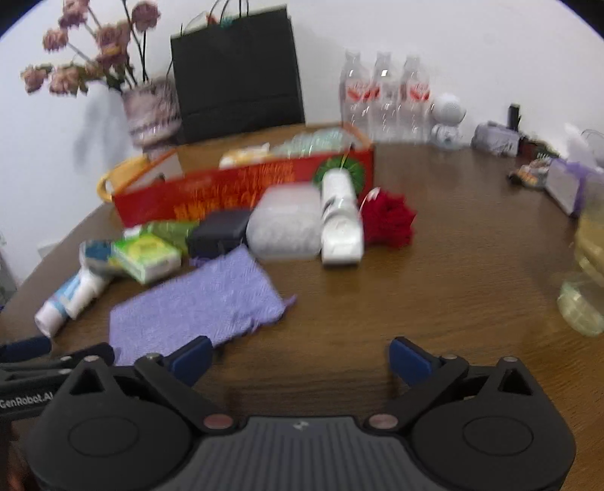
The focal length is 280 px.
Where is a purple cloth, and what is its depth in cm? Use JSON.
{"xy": [196, 302], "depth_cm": 20.2}
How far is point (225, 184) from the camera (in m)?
0.291
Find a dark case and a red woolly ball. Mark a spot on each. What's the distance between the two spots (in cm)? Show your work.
Dark case: at (219, 232), depth ≈ 24.4 cm
Red woolly ball: at (388, 219), depth ≈ 23.0 cm
Gap in the image plane ≈ 14.9 cm
Depth gap = 24.4 - 23.0 = 1.4 cm
Total distance = sqrt(gap in the image plane^2 + depth gap^2) = sqrt(14.9^2 + 1.4^2) = 15.0 cm
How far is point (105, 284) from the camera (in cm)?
24.7
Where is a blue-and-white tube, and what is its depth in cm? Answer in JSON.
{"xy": [64, 298], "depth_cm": 20.5}
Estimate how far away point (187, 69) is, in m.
0.422
